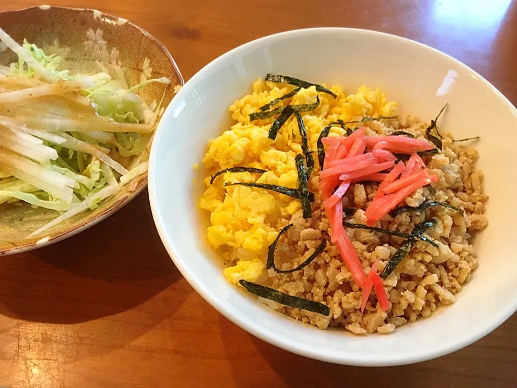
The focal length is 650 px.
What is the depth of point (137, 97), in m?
0.370
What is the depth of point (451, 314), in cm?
27.4
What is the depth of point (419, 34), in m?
0.448
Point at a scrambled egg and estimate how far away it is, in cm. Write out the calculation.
Pixel: (275, 157)
Edges: (212, 246), (335, 85)
Size in pixels = sqrt((335 - 212)^2 + (246 - 85)^2) = 203 px
True size: about 9.7 cm
Depth = focal length * true size / size in pixels = 650 * 9.7 / 203 = 31.1 cm
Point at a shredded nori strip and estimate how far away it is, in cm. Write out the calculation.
Pixel: (389, 233)
Edges: (343, 223), (437, 244)
Size in pixels = sqrt((437 - 343)^2 + (244 - 223)^2) = 96 px
True size: about 4.2 cm
Depth = focal length * true size / size in pixels = 650 * 4.2 / 96 = 28.4 cm
